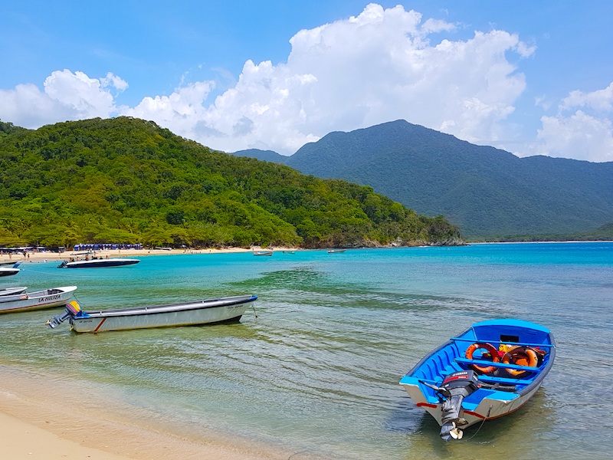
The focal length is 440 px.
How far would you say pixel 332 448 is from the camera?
661 cm

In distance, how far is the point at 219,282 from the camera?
113 feet

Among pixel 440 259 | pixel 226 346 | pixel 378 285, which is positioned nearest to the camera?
pixel 226 346

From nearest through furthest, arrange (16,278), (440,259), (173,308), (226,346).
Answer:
1. (226,346)
2. (173,308)
3. (16,278)
4. (440,259)

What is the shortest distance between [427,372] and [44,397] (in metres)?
7.43

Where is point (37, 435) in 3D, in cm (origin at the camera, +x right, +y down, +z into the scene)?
(-398, 305, 650)

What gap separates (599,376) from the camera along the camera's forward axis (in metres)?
9.99

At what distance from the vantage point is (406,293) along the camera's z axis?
2603 centimetres

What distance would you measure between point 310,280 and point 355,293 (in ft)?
29.6

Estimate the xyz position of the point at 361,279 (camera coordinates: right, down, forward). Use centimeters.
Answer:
(453, 408, 3625)

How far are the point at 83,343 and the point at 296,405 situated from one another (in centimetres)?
890

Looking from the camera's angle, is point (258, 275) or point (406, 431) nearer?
point (406, 431)

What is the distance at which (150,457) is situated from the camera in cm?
607

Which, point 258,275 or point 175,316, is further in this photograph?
point 258,275

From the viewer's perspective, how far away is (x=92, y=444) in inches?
253

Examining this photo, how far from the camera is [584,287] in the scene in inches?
1126

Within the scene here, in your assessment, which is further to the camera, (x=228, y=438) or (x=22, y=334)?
(x=22, y=334)

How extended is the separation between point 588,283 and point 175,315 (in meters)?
29.6

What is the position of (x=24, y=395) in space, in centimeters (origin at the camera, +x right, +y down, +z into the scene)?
(-564, 330, 877)

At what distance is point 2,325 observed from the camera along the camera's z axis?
1717 cm

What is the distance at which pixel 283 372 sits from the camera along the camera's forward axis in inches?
413

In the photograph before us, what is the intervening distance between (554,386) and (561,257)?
7364cm

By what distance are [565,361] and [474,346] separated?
338 cm
